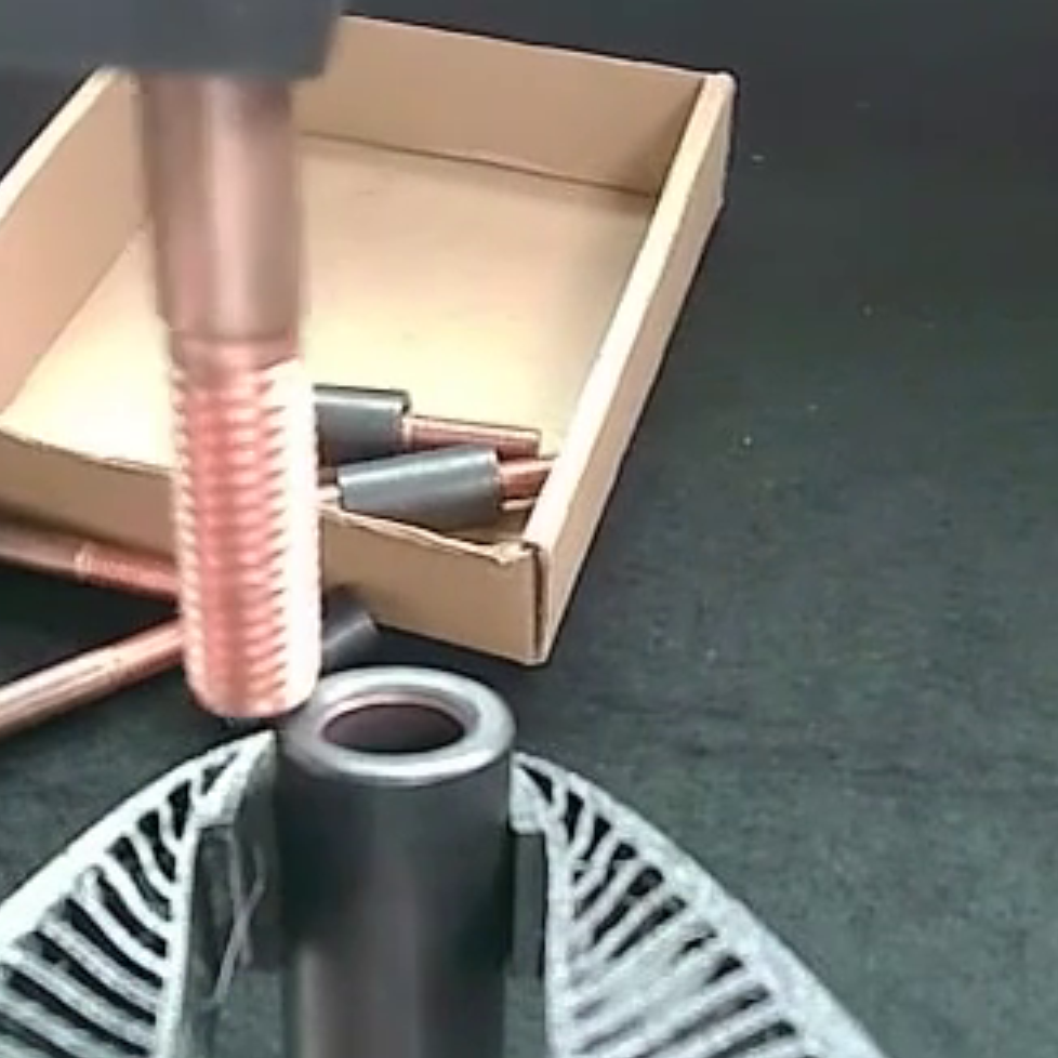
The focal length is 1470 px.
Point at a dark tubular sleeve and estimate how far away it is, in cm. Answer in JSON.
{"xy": [394, 955], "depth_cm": 12.2}
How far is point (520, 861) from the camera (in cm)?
12.4
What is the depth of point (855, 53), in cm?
46.9
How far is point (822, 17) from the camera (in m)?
0.482
